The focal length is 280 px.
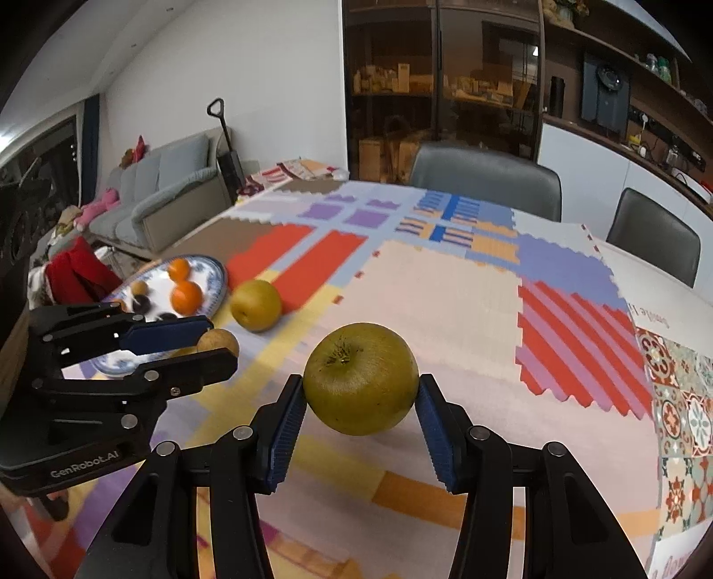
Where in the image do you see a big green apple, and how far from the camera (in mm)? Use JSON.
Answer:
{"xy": [362, 378], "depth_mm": 92}

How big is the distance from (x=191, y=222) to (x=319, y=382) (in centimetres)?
214.0

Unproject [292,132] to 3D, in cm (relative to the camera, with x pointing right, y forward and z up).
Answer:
(-44.9, 150.6, 114.6)

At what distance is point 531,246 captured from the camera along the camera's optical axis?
0.38 meters

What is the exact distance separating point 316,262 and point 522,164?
53.8cm

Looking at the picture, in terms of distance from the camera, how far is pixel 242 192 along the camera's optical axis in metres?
1.31

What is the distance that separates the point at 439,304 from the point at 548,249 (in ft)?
0.88

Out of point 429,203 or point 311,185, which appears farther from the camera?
point 311,185

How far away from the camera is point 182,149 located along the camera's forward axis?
167.1 cm

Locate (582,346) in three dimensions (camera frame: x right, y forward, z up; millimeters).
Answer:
(239, 224, -42)

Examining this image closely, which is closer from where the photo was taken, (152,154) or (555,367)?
(555,367)

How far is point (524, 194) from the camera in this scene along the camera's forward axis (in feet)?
1.67

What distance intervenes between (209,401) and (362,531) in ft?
0.52

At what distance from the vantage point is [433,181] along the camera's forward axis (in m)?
0.58

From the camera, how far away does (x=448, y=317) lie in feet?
0.87

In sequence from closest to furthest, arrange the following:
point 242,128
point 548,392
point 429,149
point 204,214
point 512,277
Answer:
point 548,392
point 512,277
point 429,149
point 242,128
point 204,214

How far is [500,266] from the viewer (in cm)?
33.3

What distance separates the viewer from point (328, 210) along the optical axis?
1.550ft
